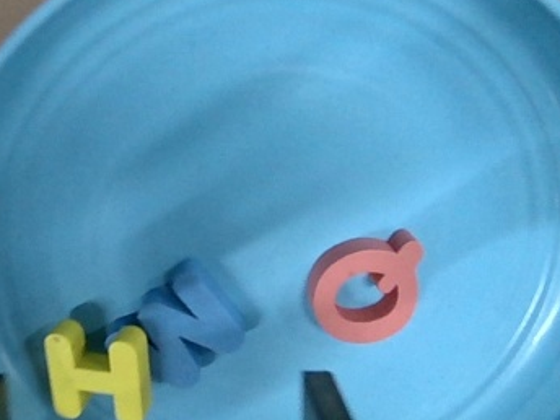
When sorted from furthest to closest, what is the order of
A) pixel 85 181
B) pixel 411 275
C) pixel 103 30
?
pixel 411 275 > pixel 85 181 > pixel 103 30

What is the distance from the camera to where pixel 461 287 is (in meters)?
0.204

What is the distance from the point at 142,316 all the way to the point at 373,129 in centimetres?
8.7

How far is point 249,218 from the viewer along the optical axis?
0.186 m

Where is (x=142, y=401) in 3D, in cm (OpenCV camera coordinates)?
(-4.1, 5.7, 18.8)

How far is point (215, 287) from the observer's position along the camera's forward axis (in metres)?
0.192

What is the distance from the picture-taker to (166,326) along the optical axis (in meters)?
0.191

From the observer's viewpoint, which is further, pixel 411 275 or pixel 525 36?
pixel 411 275

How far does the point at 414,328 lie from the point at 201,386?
0.230 ft

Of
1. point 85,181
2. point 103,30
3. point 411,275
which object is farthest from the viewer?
point 411,275

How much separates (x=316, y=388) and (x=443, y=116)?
8.3 cm

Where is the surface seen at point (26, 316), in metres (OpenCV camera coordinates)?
(-0.076, 0.032, 0.183)

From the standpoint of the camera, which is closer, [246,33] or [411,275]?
[246,33]

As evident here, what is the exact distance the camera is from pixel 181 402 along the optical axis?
0.207 m

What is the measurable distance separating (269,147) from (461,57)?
2.21 inches

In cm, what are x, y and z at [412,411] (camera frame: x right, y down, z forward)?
(4.2, 6.5, 21.8)

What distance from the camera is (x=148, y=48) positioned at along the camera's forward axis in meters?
0.158

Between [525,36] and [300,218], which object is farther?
[300,218]

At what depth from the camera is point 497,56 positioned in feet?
0.557

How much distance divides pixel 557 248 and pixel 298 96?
3.52 inches

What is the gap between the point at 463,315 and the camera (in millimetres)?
208

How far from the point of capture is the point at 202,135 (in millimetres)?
174

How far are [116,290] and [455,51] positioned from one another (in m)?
0.118
